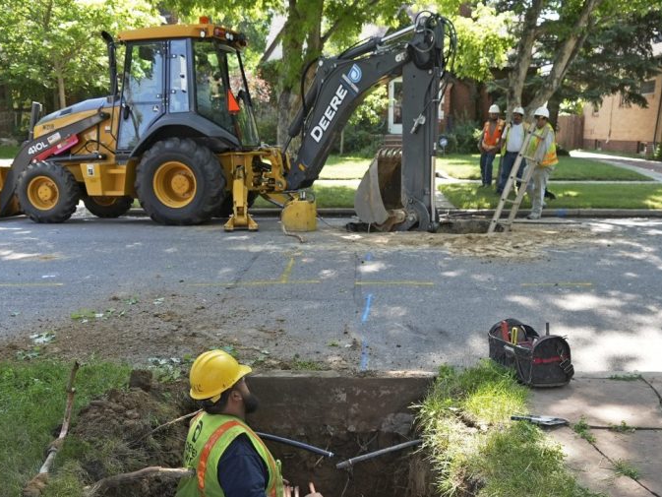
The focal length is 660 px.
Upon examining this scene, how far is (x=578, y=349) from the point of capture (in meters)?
5.33

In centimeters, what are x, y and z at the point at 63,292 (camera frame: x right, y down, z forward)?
(-287, 48, 696)

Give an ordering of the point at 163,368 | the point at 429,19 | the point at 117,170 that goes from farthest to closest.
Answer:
the point at 117,170
the point at 429,19
the point at 163,368

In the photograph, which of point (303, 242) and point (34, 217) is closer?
point (303, 242)

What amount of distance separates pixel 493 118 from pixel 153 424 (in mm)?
12266

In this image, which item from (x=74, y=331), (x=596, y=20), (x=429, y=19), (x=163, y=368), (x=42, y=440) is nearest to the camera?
(x=42, y=440)

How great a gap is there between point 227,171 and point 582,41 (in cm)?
855

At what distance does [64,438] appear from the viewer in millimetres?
3469

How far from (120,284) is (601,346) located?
4.93 m

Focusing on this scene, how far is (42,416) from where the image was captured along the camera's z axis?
3.75 m

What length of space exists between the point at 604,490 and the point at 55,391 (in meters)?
3.20

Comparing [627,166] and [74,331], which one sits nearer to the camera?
[74,331]

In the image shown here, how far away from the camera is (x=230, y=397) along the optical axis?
9.50 feet

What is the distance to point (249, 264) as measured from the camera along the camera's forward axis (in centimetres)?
825

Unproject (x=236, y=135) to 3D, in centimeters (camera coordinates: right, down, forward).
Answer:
(-162, -194, 1123)

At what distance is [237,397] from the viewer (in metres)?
2.91

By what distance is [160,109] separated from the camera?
11.1 m

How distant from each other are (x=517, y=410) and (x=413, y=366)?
1144 millimetres

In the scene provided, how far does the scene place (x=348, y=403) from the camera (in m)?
4.32

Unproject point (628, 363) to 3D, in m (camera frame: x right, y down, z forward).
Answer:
(2.26, 0.88, 5.08)

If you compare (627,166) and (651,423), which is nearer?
(651,423)

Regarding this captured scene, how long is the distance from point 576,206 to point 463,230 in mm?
3638

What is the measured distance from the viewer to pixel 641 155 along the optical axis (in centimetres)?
2945
